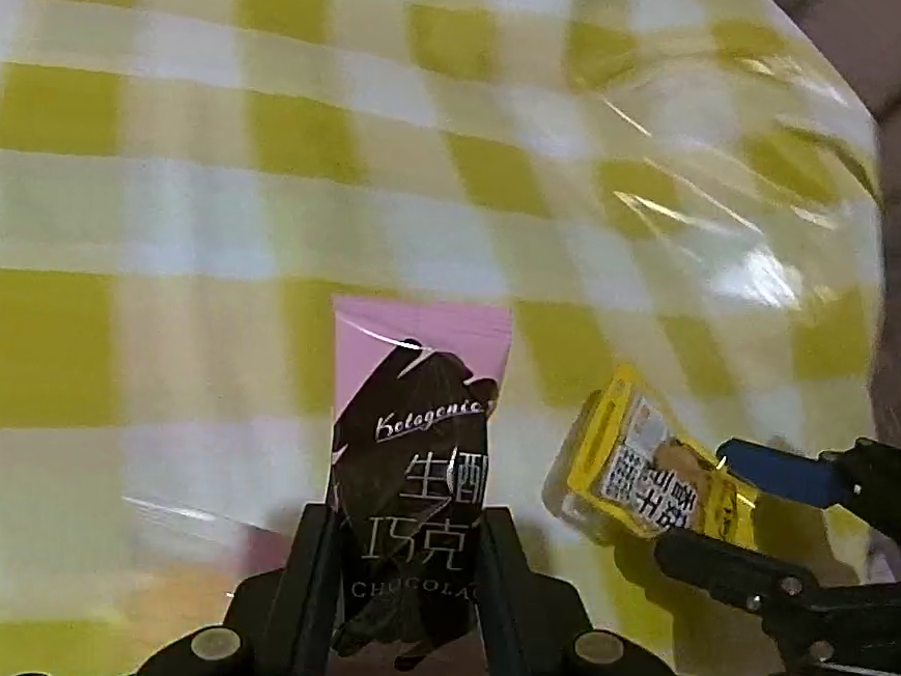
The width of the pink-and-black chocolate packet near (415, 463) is 1.1 inches.
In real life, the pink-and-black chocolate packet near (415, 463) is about 2.7 inches long.
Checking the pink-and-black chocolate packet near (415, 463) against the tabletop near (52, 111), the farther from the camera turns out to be the tabletop.
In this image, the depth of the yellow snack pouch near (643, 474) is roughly 8.1 inches.
